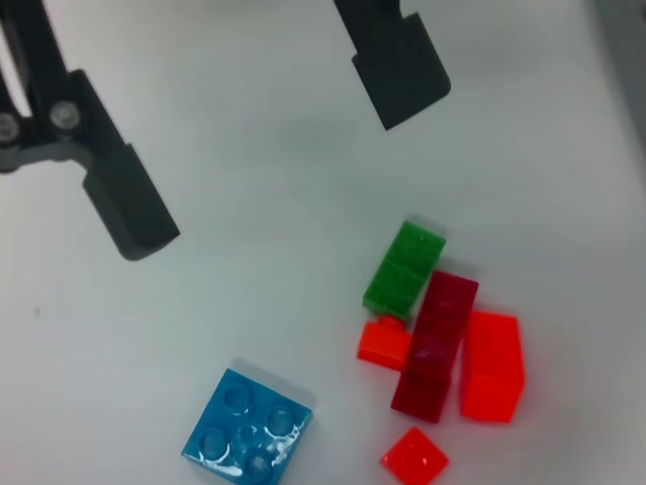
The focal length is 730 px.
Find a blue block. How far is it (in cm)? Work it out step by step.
Pixel: (246, 438)
Edge pixels: (225, 478), (269, 389)
Span in the image = √((269 − 225)² + (478 − 389)²) = 99 px
True span ≈ 3.1 cm
Depth = focal length × true span ÷ span in the image = 730 × 3.1 ÷ 99 = 22.9 cm
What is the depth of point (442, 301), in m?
0.240
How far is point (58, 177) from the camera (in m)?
0.269
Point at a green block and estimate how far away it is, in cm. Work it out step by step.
Pixel: (414, 253)
Edge pixels: (382, 313), (426, 229)
Span in the image = √((426 − 382)² + (313 − 229)²) = 95 px
True span ≈ 3.4 cm
Depth = focal length × true span ÷ span in the image = 730 × 3.4 ÷ 95 = 26.1 cm
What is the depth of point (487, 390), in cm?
22.4
